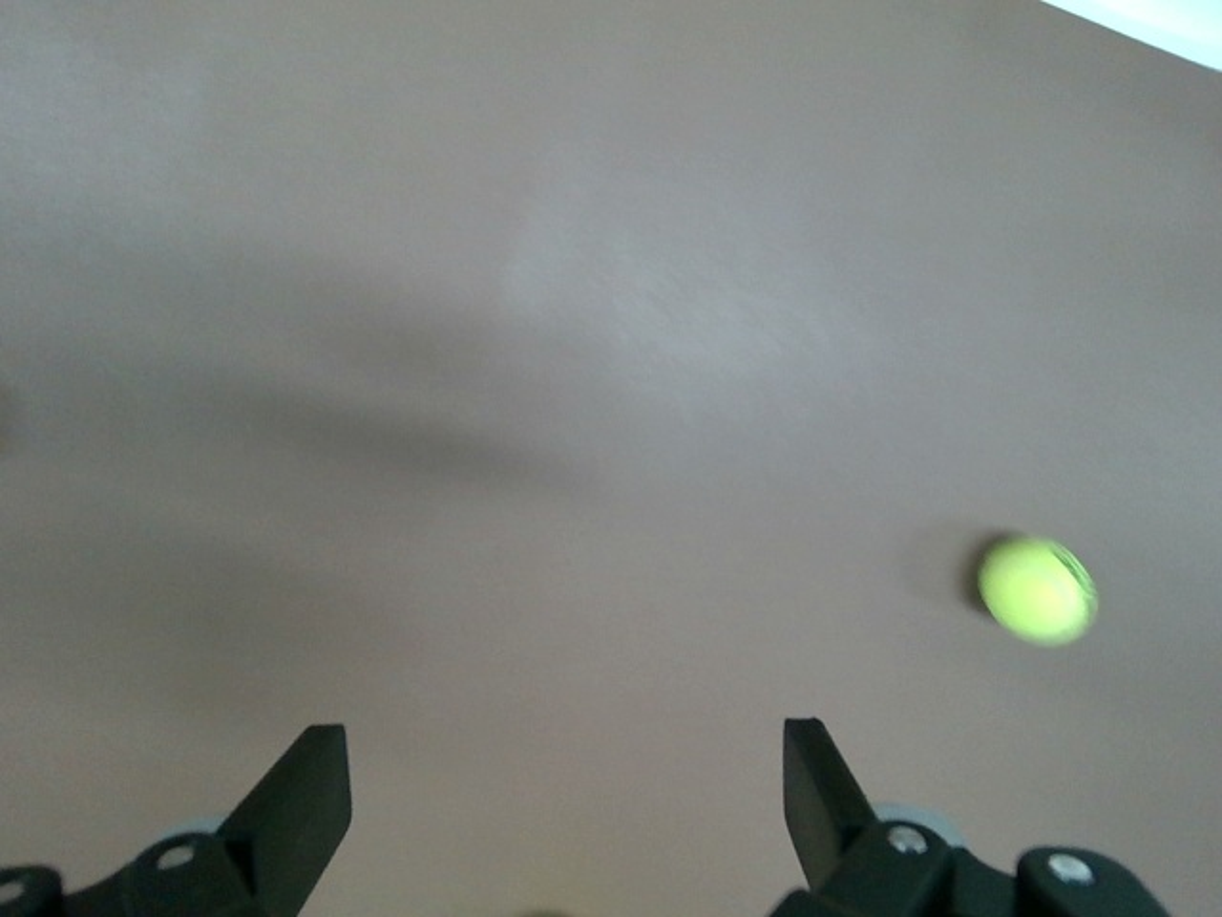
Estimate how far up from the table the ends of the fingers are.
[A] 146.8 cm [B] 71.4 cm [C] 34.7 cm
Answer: C
